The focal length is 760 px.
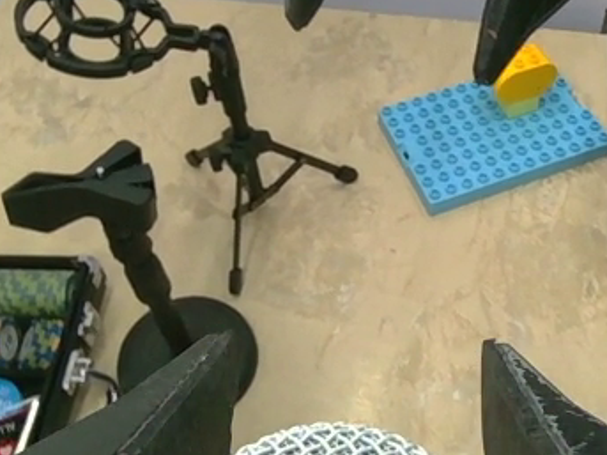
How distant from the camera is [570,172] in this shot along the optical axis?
0.70 meters

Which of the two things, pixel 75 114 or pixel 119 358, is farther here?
pixel 75 114

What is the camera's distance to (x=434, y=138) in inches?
28.24

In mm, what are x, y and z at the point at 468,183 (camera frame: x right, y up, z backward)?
(151, 40, -682)

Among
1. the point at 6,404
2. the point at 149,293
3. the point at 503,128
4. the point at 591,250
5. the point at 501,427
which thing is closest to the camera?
the point at 501,427

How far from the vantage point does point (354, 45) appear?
0.83 metres

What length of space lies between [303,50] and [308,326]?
340 millimetres

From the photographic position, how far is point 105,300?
672 mm

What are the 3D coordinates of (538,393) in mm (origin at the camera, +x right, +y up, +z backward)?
(34, -24, -107)

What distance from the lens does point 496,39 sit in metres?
0.27

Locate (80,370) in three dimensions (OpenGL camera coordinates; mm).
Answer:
(-166, -108, -598)

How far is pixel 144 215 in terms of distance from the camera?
1.459 feet

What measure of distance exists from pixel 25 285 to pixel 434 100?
0.40 meters

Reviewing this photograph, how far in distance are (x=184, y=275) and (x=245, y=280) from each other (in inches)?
2.11

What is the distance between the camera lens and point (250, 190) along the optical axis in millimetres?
689

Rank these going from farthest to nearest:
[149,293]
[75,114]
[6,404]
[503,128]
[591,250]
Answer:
[75,114], [503,128], [591,250], [6,404], [149,293]

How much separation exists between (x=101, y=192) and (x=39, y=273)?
234mm

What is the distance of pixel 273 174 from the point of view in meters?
0.74

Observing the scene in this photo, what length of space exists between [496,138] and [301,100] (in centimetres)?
20.7

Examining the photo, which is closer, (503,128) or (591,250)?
(591,250)

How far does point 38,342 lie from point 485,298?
0.36 meters

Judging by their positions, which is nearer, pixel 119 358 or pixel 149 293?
pixel 149 293

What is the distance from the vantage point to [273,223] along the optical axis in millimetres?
701
